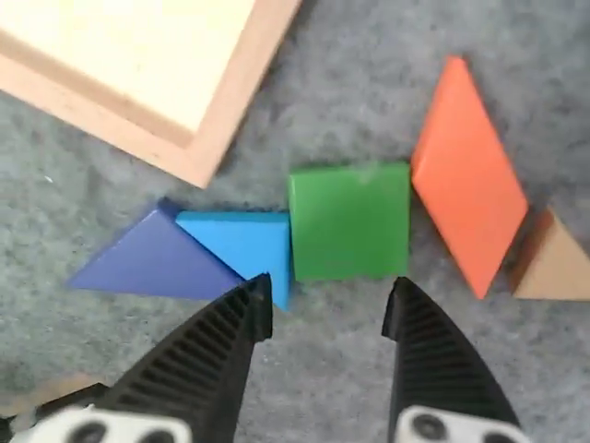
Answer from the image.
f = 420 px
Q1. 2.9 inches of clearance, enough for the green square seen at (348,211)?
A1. Yes.

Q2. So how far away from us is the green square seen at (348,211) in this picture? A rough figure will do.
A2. Close to 5 inches.

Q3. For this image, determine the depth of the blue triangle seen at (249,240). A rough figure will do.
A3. Depth: 5 inches.

